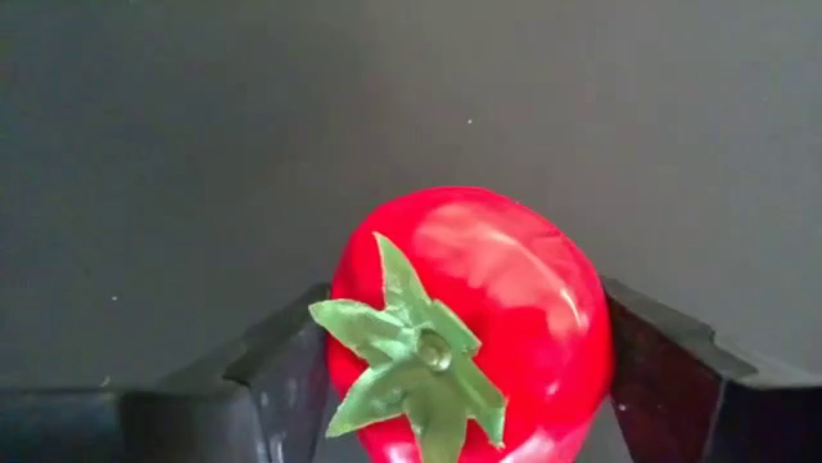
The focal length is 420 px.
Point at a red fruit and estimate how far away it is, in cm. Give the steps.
Location: (497, 263)
Edge pixels: (397, 198), (583, 437)
Span in pixels = √((583 - 397)² + (437 - 198)²) = 303 px
Actual span ≈ 6.2 cm
Distance = focal length · actual span / span in pixels = 420 · 6.2 / 303 = 8.6 cm
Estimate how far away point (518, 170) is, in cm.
14.2
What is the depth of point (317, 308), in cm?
8.1
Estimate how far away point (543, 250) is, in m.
0.084
